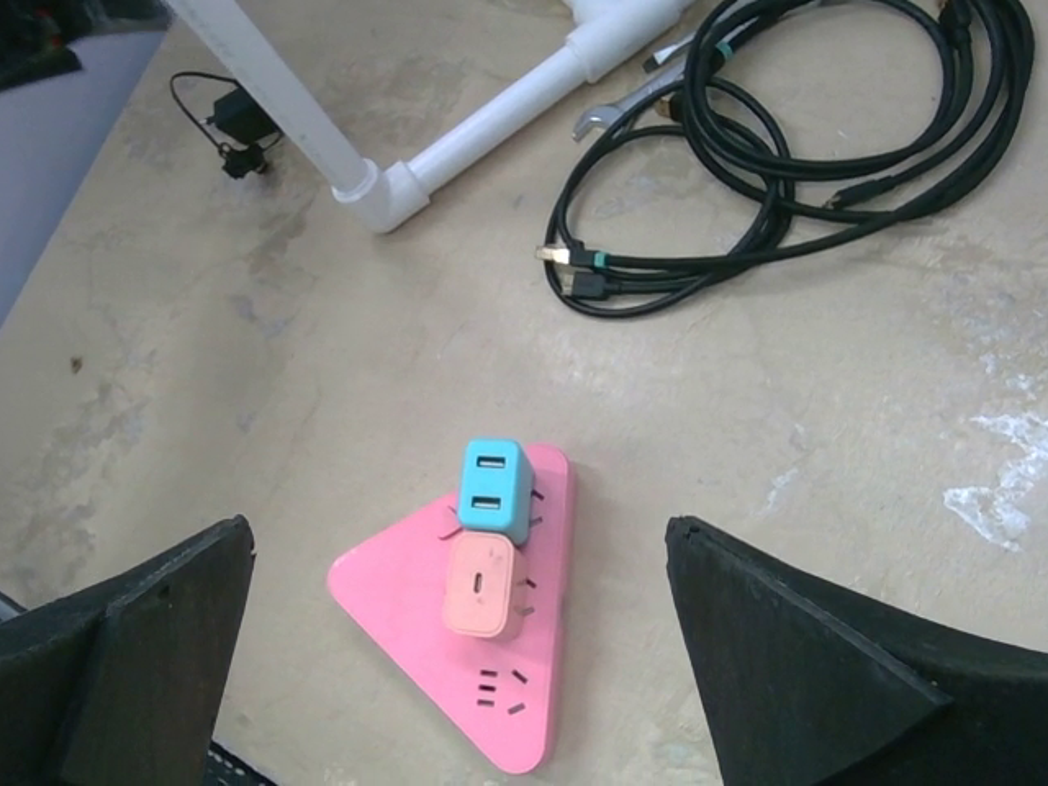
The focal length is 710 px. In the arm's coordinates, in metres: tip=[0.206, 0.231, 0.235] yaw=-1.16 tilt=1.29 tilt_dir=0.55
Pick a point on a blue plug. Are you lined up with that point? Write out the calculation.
Blue plug: at (496, 478)
Going straight down, the gripper lands at: (666, 642)
Offset right in the image ~ -0.050 m
Offset up in the image ~ 0.061 m
Image right, in the arm's axes = (cos(yaw), sin(yaw)) = (cos(-1.16), sin(-1.16)) = (0.399, -0.917)
Image up, in the arm's axes = (-sin(yaw), cos(yaw)) = (0.917, 0.399)
Move = offset right * image right + offset up * image up = -0.050 * (0.399, -0.917) + 0.061 * (0.917, 0.399) = (0.036, 0.070) m
Goal = tip + move = (0.206, 0.231) + (0.036, 0.070) = (0.242, 0.301) m
Distance to move = sqrt(0.036**2 + 0.070**2) = 0.079 m
Lined up (within 0.02 m)? 0.079 >= 0.02, so no
